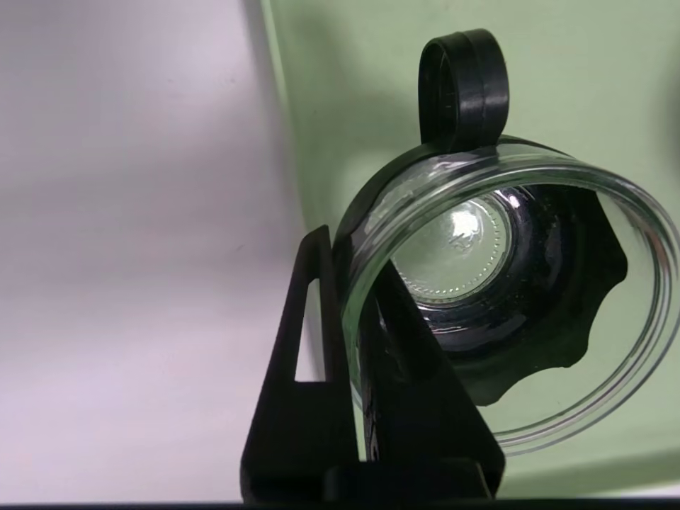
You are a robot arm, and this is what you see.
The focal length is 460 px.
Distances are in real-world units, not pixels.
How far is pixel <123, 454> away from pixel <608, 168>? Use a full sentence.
The real-world distance between pixel <123, 454> and pixel <608, 168> is approximately 0.237 m.
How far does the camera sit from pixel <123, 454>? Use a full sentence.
The z-distance from the camera to pixel <123, 454> is 0.197 m.
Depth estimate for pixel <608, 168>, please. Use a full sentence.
In camera coordinates, pixel <608, 168> has a depth of 0.187 m.
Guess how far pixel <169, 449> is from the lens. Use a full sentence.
Along the camera's viewing axis, pixel <169, 449> is 0.198 m out.
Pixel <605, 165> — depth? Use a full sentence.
The camera is separated from pixel <605, 165> by 0.186 m.
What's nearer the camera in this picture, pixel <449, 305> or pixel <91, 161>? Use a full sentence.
Of the two, pixel <449, 305> and pixel <91, 161>, the one nearest the camera is pixel <449, 305>.
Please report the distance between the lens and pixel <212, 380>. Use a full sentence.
Pixel <212, 380> sits 0.193 m from the camera.
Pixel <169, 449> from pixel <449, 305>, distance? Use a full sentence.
Going straight from pixel <169, 449> to pixel <449, 305> covers 0.144 m.
